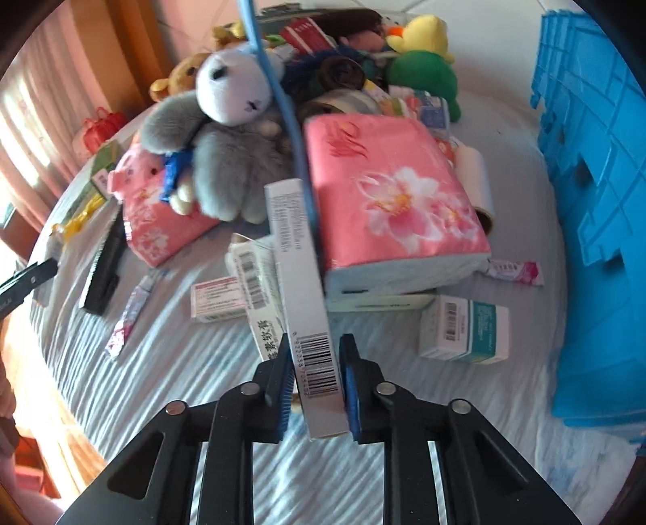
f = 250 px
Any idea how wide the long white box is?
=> approx. 1.7 centimetres
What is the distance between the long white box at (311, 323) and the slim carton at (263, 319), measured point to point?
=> approx. 5.2 centimetres
